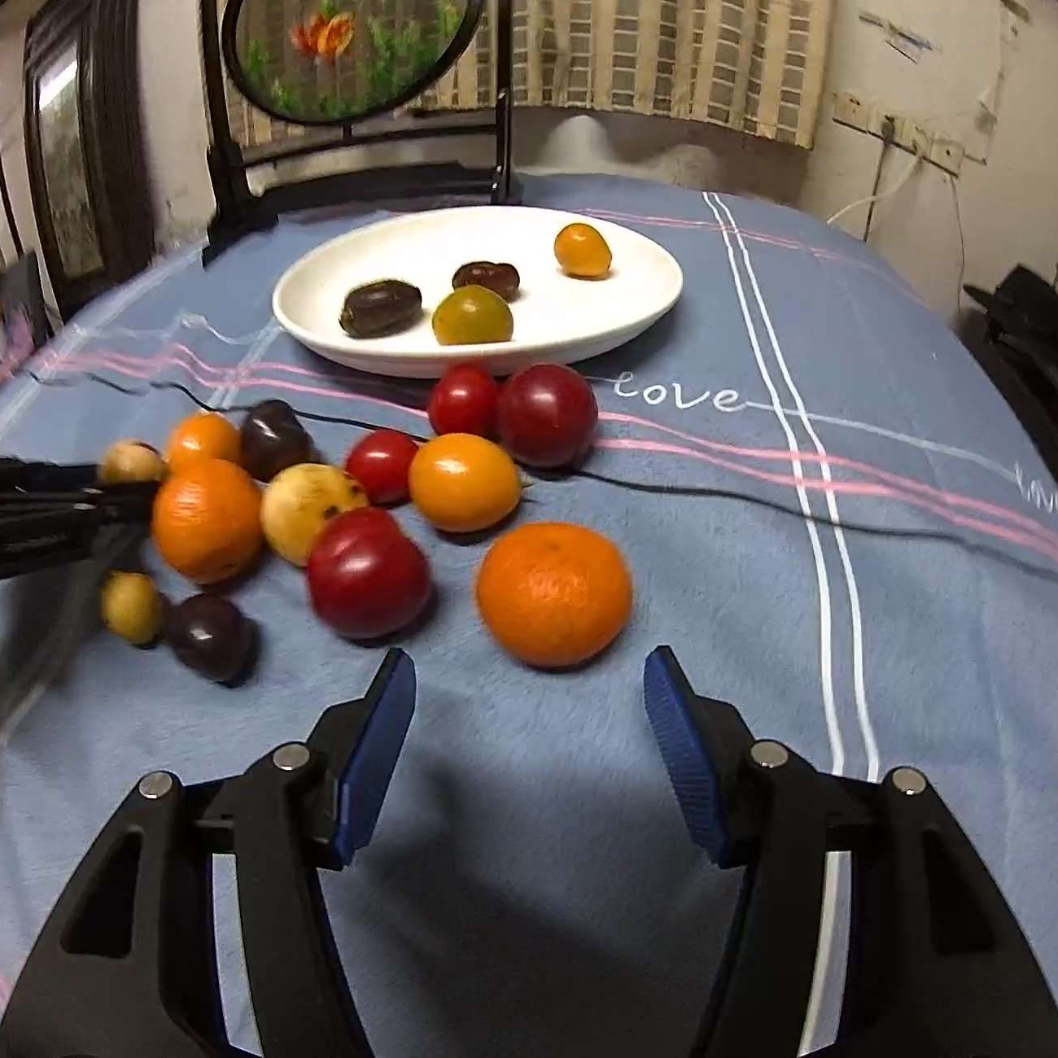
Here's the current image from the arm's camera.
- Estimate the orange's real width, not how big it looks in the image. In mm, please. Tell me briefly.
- Around 44 mm, I'd say.
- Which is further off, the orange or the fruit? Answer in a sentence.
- It would be the fruit.
